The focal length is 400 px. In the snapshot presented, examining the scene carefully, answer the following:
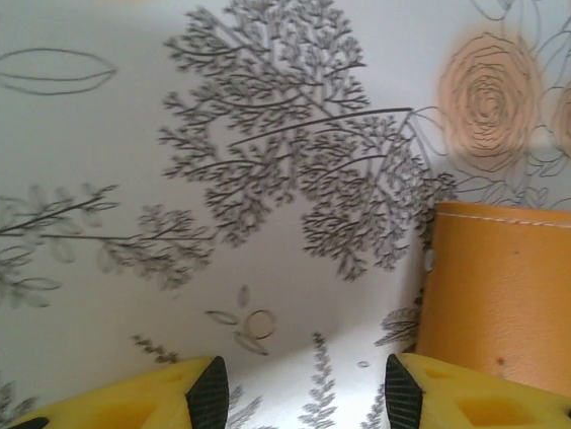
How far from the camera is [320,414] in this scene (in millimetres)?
104

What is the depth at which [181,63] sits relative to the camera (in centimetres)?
8.4

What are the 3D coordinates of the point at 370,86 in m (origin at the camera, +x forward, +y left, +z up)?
(0.100, -0.021, 0.032)

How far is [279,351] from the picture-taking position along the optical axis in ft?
0.322

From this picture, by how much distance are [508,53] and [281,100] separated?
7.4 cm

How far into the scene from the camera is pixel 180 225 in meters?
0.087

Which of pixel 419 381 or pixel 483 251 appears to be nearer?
pixel 419 381

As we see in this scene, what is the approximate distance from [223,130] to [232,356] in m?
0.053

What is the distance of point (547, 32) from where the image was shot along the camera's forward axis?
0.119 m

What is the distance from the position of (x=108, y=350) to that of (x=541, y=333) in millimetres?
101

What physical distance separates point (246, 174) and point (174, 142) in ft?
0.056

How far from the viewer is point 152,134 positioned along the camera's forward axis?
8.3cm

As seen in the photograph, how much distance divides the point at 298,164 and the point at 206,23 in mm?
36

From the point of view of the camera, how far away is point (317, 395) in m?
0.103

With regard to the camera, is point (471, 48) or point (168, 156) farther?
point (471, 48)

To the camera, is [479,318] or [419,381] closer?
[419,381]

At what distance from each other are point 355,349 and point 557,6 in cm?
12.0

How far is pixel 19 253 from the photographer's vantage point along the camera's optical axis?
0.077 m

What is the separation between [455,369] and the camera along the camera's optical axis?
0.076m

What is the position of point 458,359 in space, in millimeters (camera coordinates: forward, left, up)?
(95, -43, -36)

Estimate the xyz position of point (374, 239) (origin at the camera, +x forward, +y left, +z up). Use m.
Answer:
(0.104, -0.024, -0.007)
